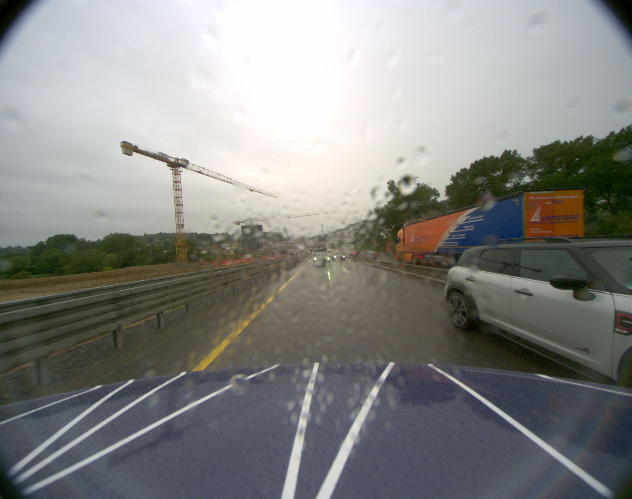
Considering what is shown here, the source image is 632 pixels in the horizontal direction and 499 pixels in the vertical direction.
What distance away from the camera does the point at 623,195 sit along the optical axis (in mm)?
43106

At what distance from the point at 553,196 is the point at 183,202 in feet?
277

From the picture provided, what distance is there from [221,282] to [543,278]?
789 cm

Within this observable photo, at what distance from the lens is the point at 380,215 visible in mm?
69393

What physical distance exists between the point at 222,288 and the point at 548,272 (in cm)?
809

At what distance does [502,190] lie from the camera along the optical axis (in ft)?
168

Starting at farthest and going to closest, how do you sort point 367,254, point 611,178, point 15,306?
point 611,178 → point 367,254 → point 15,306

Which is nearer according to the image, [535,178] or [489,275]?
[489,275]

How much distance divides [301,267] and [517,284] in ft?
64.7

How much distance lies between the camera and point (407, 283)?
1018cm

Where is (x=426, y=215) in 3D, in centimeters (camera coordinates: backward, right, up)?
(-7139, 3524, 1154)

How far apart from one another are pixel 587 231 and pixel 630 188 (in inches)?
2401

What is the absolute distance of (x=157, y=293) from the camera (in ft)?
15.2

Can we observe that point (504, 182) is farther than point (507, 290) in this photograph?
Yes

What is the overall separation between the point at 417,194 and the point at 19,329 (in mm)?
69151

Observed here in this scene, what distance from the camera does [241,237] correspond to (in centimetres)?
1281

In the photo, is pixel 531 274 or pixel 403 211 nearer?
pixel 531 274

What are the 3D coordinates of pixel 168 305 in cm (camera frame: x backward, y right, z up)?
(-491, -330, -118)

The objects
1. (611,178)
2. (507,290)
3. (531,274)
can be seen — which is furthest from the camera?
(611,178)

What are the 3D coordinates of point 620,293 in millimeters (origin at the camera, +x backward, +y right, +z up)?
(-2429, 3319, -459)

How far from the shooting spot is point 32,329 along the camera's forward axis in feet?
8.80

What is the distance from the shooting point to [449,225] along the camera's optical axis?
50.3ft

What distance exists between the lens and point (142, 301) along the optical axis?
14.3 ft
